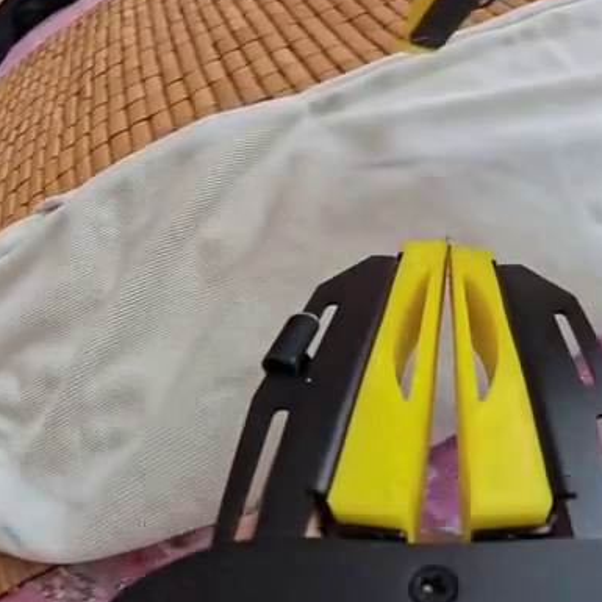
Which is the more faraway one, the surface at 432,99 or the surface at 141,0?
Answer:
surface at 141,0
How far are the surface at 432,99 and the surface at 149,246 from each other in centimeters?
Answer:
26.8
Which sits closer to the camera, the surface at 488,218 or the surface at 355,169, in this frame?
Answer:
surface at 488,218
